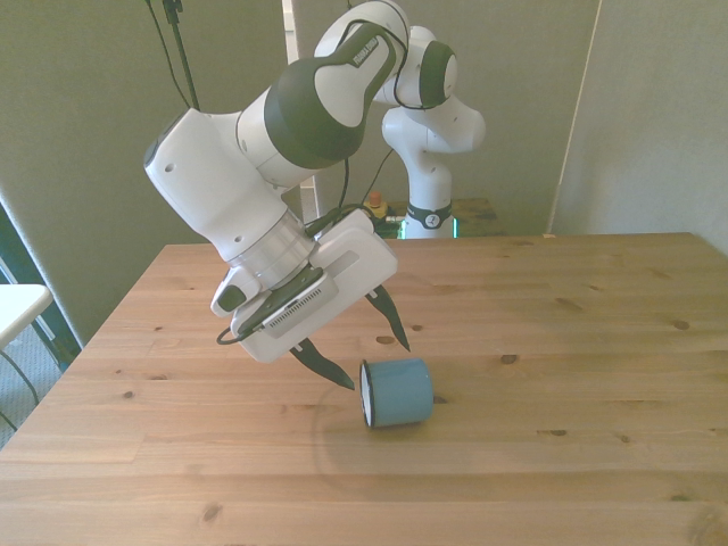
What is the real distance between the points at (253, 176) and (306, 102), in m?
0.088
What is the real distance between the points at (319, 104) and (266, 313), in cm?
22.7
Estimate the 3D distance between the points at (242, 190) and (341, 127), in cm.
10.9
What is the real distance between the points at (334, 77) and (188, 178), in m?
0.164
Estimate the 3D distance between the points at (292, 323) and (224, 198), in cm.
15.9
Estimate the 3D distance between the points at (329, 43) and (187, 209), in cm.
29.7
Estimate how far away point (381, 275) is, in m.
0.485
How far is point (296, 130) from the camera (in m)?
0.406
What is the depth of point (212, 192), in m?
0.412
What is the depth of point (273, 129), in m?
0.421
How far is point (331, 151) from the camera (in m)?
0.425
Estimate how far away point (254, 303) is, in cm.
47.6
